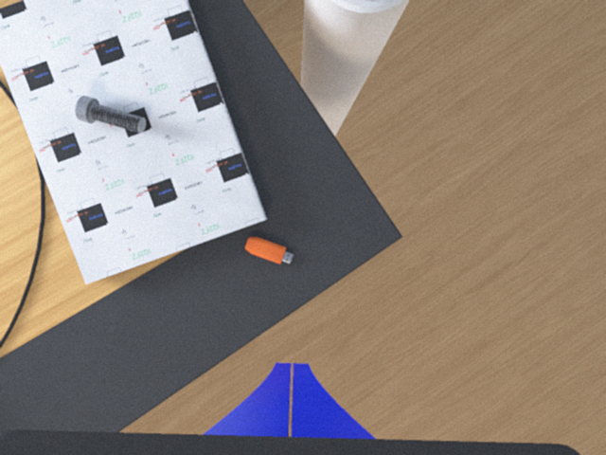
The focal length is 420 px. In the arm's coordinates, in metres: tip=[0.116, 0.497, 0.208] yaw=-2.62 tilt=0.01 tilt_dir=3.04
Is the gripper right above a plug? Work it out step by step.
Plug: pixel (268, 250)
Going straight down, the gripper lands at: (293, 289)
Offset right in the picture ≈ -0.021 m
Offset up in the picture ≈ 0.032 m
Picture right, in the arm's axes = (cos(yaw), sin(yaw)) = (cos(-2.62), sin(-2.62)) = (-0.867, -0.498)
Picture up, in the arm's axes = (-sin(yaw), cos(yaw)) = (0.498, -0.867)
Move = offset right × picture right + offset up × picture up = -0.021 × (-0.867, -0.498) + 0.032 × (0.498, -0.867) = (0.034, -0.017) m
New position = tip + move = (0.116, 0.497) + (0.034, -0.017) = (0.150, 0.480) m
Length of the move = √(0.034² + (-0.017)²) = 0.038 m
Lined up (within 0.02 m)? 0.038 ≥ 0.02, so no
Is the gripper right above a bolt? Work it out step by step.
Bolt: pixel (107, 115)
Going straight down, the gripper lands at: (293, 289)
Offset right in the picture ≈ -0.137 m
Offset up in the picture ≈ 0.127 m
Picture right, in the arm's axes = (cos(yaw), sin(yaw)) = (cos(-2.62), sin(-2.62)) = (-0.867, -0.498)
Picture up, in the arm's axes = (-sin(yaw), cos(yaw)) = (0.498, -0.867)
Move = offset right × picture right + offset up × picture up = -0.137 × (-0.867, -0.498) + 0.127 × (0.498, -0.867) = (0.182, -0.042) m
New position = tip + move = (0.116, 0.497) + (0.182, -0.042) = (0.298, 0.455) m
Length of the move = √(0.182² + (-0.042)²) = 0.187 m
Lined up (within 0.02 m)? 0.187 ≥ 0.02, so no
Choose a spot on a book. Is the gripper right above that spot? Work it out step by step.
Book: pixel (111, 167)
Going straight down, the gripper lands at: (293, 289)
Offset right in the picture ≈ -0.140 m
Offset up in the picture ≈ 0.092 m
Picture right, in the arm's axes = (cos(yaw), sin(yaw)) = (cos(-2.62), sin(-2.62)) = (-0.867, -0.498)
Picture up, in the arm's axes = (-sin(yaw), cos(yaw)) = (0.498, -0.867)
Move = offset right × picture right + offset up × picture up = -0.140 × (-0.867, -0.498) + 0.092 × (0.498, -0.867) = (0.167, -0.010) m
New position = tip + move = (0.116, 0.497) + (0.167, -0.010) = (0.283, 0.487) m
Length of the move = √(0.167² + (-0.010)²) = 0.167 m
Lined up (within 0.02 m)? 0.167 ≥ 0.02, so no
